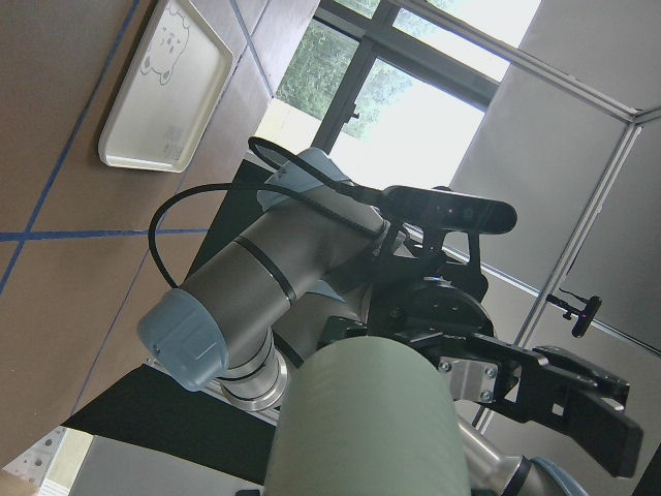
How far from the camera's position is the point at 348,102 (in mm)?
2647

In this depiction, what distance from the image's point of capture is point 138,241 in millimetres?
829

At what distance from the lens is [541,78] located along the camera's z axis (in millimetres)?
1276

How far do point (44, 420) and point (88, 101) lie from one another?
57.8 centimetres

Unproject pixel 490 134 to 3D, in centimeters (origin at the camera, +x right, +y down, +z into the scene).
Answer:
(79.5, -58.0, 240.2)

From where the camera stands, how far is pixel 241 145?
1.205m

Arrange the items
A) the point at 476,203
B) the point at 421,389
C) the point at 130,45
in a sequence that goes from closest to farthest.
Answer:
the point at 421,389
the point at 476,203
the point at 130,45

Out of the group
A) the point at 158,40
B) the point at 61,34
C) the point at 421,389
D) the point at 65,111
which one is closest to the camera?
the point at 421,389

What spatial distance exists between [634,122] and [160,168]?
121.0 cm

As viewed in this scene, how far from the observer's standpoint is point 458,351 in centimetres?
29.2

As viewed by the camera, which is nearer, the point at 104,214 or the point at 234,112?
the point at 104,214

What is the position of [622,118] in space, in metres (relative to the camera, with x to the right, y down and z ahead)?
(0.779, -0.355, 1.281)

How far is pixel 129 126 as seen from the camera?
0.606m

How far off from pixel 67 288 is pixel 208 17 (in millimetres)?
426

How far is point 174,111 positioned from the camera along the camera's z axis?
713 mm

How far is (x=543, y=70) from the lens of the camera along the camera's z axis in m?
1.264

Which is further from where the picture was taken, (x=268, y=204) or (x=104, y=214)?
(x=104, y=214)

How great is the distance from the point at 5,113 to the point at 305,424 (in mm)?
402

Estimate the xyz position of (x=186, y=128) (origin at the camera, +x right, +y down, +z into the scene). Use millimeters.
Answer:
(-239, -202, 794)

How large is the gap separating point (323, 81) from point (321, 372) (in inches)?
105.64

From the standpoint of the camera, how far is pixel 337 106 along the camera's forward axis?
265.3 centimetres

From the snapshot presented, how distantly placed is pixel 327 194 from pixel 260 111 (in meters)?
0.874

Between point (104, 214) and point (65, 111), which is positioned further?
point (104, 214)
